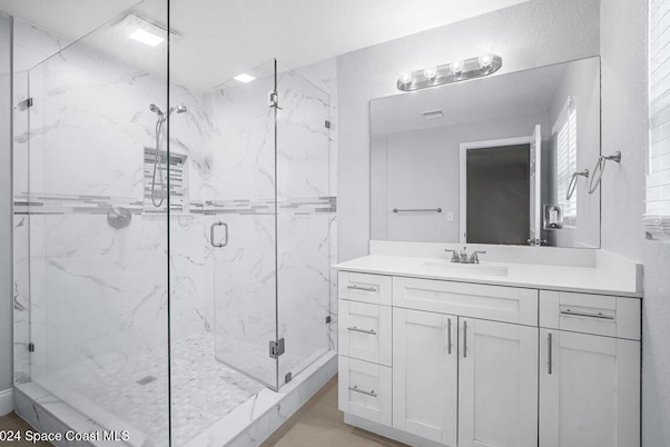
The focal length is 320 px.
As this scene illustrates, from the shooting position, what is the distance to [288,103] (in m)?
2.19

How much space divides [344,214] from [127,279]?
153 centimetres

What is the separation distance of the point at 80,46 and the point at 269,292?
170cm

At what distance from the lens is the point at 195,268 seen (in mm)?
2871

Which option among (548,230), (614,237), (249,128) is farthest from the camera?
(249,128)

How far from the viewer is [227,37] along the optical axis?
2283mm

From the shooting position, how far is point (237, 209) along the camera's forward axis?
7.26ft

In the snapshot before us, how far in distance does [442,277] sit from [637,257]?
74 cm

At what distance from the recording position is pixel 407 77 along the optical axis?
7.19 ft

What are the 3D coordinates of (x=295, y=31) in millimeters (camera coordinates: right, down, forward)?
(-277, -1347, 2207)

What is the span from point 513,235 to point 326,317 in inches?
59.1

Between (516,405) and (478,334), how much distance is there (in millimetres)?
322

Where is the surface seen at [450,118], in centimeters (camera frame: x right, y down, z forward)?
(77, -70, 210)

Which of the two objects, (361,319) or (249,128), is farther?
(249,128)

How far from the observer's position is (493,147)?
6.48 ft

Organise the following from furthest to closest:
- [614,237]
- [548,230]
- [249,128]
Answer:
1. [249,128]
2. [548,230]
3. [614,237]

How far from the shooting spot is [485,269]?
1.85 meters

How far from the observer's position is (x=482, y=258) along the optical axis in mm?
2036

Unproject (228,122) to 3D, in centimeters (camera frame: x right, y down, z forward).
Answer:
(-76, -73, 227)

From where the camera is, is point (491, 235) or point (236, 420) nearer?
point (236, 420)

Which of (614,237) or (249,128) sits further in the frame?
(249,128)

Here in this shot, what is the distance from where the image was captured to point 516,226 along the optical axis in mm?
1934

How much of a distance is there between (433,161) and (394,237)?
59 cm
